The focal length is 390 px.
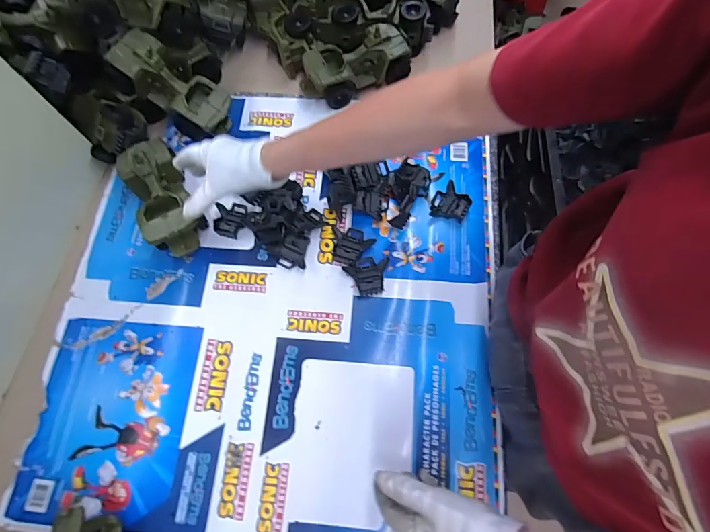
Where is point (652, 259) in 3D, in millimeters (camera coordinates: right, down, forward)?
(155, -3, 204)

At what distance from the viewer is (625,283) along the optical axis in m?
0.216

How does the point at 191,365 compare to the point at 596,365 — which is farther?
the point at 191,365

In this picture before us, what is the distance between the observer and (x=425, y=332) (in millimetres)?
545

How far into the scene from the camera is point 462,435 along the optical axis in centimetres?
50.4

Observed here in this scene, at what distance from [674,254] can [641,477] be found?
0.460 feet

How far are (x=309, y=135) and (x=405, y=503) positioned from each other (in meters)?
0.382

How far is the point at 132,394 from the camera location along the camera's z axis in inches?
21.01

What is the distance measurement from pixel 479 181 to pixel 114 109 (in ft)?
1.875

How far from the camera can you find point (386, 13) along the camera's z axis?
67.0cm

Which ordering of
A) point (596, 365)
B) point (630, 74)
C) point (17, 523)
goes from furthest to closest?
1. point (17, 523)
2. point (596, 365)
3. point (630, 74)

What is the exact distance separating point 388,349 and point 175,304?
0.318 metres

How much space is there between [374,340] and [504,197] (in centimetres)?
60.5

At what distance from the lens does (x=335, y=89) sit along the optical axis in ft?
2.113

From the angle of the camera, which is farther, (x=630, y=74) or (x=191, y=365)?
(x=191, y=365)

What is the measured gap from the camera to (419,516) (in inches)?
14.76

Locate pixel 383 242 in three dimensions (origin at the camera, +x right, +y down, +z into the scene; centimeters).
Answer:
(4.3, -3.6, 59.4)

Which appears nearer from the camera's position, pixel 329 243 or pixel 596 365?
pixel 596 365

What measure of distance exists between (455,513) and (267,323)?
1.082 feet

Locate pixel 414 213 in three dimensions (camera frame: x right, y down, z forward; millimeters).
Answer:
(92, -82, 607)

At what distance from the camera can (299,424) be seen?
1.687 ft

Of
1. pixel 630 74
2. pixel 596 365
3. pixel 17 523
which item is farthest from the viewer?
pixel 17 523

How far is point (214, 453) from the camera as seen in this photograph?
50.6 centimetres
